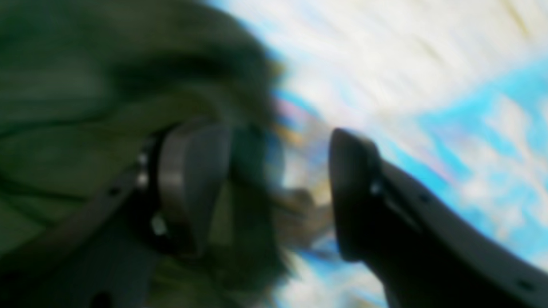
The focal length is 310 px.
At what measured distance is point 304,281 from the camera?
161 millimetres

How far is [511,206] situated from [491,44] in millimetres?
69

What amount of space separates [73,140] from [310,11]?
0.121 meters

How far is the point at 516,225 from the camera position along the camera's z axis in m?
0.139

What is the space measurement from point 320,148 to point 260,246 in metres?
0.060

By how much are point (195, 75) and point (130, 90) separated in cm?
3.0

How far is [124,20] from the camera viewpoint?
126mm

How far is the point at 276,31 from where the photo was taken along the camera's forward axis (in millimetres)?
133

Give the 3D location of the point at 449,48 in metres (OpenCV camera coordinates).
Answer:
(0.069, -0.041, 0.126)

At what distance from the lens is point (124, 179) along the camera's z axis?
85 millimetres

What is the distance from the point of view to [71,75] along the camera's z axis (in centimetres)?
13.4

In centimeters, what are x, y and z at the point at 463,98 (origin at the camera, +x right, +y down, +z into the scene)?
(7.6, -2.2, 13.0)

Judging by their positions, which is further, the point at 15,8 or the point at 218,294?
the point at 218,294

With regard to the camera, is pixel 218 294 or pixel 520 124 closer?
pixel 520 124

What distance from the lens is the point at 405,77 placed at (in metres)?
0.131

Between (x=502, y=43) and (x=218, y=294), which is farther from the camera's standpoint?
(x=218, y=294)

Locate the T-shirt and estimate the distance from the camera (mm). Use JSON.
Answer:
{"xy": [14, 102], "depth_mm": 140}

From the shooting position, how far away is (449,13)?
0.124 m
